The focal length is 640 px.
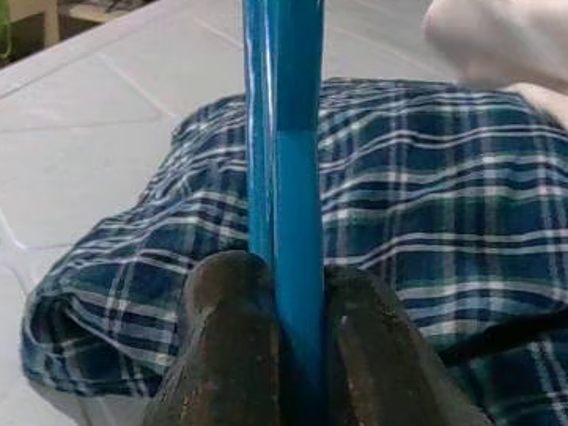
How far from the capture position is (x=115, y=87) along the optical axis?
41.1 cm

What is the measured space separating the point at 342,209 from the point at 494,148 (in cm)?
4.5

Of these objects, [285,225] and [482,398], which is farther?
[482,398]

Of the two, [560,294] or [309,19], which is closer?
[309,19]

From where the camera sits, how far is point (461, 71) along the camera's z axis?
9.69 inches

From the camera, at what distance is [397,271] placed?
158 millimetres

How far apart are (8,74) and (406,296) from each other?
0.34 metres

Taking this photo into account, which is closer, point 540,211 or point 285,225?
point 285,225

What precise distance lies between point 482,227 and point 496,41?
0.282 ft

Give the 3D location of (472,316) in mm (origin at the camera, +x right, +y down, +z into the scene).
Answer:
(43, 24, 146)

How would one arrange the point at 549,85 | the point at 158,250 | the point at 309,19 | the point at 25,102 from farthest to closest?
the point at 25,102
the point at 549,85
the point at 158,250
the point at 309,19

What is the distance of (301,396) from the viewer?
71 mm

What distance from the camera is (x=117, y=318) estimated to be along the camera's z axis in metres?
0.17

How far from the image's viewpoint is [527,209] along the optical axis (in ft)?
0.53

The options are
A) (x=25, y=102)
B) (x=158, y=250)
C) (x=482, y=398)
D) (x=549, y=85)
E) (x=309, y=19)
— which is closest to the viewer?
(x=309, y=19)

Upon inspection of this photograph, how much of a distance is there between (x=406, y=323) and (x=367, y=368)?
0.01m

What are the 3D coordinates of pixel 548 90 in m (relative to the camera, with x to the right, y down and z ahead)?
(0.078, -0.036, 0.195)

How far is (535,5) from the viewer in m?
0.20

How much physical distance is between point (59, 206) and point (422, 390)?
0.794 ft

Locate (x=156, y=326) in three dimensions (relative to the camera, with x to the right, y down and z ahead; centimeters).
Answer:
(-3.4, 3.0, 16.8)

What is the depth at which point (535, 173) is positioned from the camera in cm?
16.8

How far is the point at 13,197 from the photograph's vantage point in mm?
279

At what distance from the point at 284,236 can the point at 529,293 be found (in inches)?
3.54
